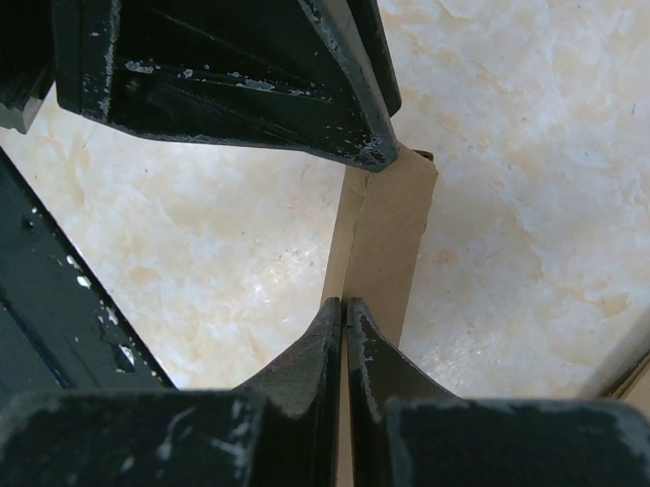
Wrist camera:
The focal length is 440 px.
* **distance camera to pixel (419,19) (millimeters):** 284
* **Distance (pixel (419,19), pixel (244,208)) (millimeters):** 172
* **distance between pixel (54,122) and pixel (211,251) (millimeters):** 150
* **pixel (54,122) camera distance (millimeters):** 330
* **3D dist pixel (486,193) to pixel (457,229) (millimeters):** 31
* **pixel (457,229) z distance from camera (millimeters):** 285
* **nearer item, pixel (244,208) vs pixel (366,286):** pixel (366,286)
